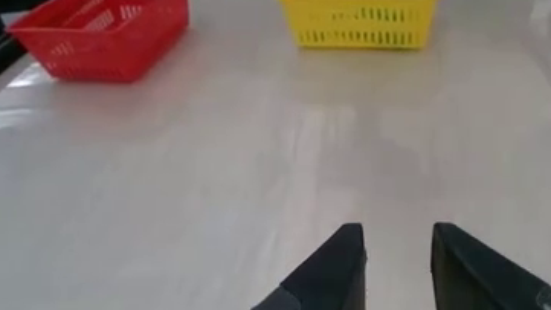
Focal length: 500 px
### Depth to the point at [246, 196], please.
32.8 cm

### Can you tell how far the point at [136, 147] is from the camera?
39.1 cm

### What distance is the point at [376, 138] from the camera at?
36.1 cm

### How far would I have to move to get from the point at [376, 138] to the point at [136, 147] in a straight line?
18.0 cm

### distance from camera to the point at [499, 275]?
7.4 cm

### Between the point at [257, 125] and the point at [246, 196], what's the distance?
8.3 cm

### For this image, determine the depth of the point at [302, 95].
42.4 cm

